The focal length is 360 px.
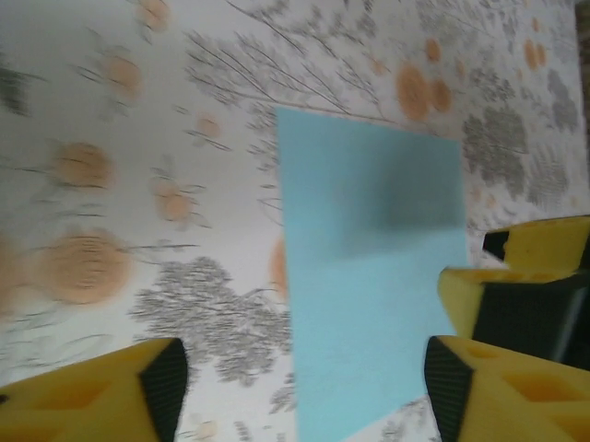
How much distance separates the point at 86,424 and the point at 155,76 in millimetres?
145

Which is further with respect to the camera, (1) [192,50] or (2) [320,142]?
(2) [320,142]

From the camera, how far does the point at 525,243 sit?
0.240 m

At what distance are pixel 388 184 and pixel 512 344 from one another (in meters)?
0.132

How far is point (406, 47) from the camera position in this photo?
0.281 meters

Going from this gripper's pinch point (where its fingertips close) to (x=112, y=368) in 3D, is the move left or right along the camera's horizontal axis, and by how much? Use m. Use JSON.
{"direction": "left", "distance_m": 0.040}

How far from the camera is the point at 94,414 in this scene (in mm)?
58

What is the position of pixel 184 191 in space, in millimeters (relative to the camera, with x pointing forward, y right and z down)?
(164, -52, -14)

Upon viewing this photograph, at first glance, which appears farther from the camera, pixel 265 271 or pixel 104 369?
pixel 265 271

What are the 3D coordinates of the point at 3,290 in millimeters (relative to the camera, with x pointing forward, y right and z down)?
(122, -101, 24)

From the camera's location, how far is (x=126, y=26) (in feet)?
0.501

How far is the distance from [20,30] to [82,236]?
0.255ft

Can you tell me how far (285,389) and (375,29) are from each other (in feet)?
0.812

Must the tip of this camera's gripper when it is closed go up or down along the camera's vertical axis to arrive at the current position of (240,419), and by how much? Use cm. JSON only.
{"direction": "down", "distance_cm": 6.2}

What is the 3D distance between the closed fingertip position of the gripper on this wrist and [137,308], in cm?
8.8

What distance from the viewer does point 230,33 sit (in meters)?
0.184

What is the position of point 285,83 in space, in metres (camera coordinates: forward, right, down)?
(0.204, -0.007, -0.079)

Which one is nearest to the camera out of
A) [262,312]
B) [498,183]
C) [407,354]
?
[262,312]

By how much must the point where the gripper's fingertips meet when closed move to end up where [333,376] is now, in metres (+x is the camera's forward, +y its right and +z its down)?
(0.118, 0.019, 0.057)

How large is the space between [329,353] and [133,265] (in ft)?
0.403

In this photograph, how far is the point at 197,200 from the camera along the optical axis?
16.7 centimetres

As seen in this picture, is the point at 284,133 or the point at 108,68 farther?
the point at 284,133

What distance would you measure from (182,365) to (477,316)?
0.134 metres

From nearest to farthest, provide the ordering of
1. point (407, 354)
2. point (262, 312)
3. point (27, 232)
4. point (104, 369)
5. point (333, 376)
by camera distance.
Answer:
point (104, 369), point (27, 232), point (262, 312), point (333, 376), point (407, 354)

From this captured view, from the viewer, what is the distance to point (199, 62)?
0.172m

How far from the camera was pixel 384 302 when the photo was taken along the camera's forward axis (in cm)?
24.5

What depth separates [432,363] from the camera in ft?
0.291
